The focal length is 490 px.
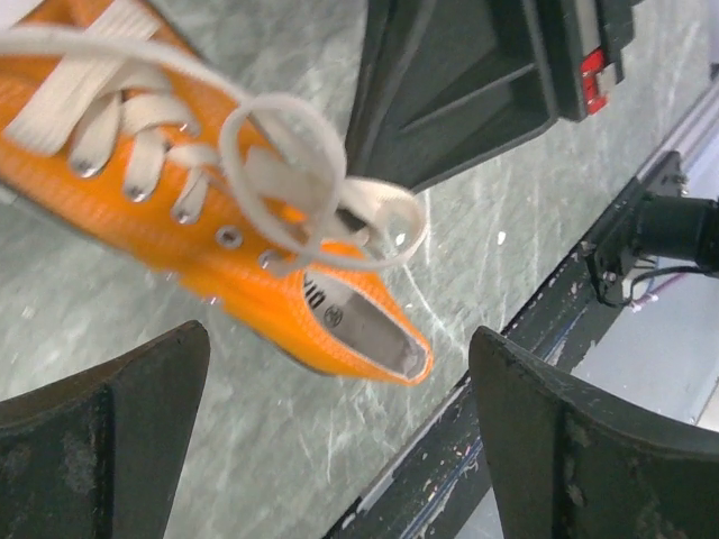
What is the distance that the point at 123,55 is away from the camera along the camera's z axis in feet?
0.457

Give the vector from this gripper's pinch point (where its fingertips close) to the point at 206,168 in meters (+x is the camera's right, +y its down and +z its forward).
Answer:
(-0.046, -0.053, 0.017)

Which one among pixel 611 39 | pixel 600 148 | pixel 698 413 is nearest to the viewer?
pixel 611 39

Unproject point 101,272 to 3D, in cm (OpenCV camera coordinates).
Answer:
(-10.8, 0.1, 20.1)

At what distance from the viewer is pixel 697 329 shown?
2.393 feet

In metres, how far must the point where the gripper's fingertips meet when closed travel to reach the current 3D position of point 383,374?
0.084

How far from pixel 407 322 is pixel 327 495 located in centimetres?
14.7

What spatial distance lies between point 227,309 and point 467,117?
0.118 m

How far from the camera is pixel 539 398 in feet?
0.299

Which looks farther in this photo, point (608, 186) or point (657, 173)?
point (657, 173)

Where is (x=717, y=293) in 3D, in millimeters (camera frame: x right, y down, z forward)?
(565, 38, 761)

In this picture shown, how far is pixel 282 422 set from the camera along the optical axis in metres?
0.275

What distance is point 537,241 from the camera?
0.405 meters

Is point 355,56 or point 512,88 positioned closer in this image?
point 512,88

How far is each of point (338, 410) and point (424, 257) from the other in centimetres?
11.3

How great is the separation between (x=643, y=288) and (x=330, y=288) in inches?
18.07

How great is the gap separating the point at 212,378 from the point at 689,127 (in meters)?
0.600

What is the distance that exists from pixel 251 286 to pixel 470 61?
11.2 cm

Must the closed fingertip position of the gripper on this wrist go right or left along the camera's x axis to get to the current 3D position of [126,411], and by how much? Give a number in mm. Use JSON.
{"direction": "left", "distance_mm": 39}

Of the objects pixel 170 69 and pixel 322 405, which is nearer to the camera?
pixel 170 69

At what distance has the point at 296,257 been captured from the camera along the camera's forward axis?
176 mm

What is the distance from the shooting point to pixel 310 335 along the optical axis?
0.675 ft

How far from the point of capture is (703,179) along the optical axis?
2.036ft

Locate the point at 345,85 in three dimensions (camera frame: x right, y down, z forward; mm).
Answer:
(-8, -98, 260)

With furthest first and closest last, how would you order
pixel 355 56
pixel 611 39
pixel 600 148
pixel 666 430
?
1. pixel 600 148
2. pixel 355 56
3. pixel 611 39
4. pixel 666 430

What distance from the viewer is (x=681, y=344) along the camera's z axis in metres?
0.690

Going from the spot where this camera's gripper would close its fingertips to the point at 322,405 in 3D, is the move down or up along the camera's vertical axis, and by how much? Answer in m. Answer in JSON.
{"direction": "down", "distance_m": 0.064}
